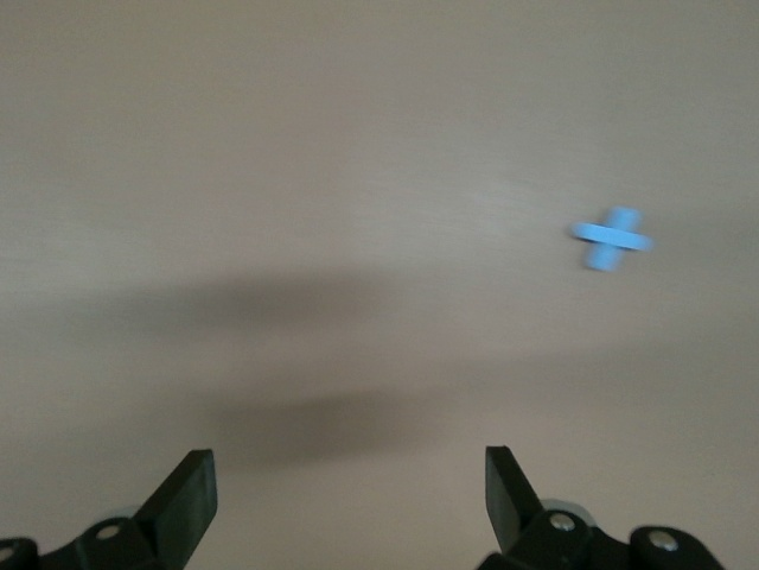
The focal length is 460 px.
### Where is the blue cross-shaped letter relative to my fingertips, in my own frame, in mm?
right: 144 millimeters, up: 76 millimeters, forward: 100 millimeters

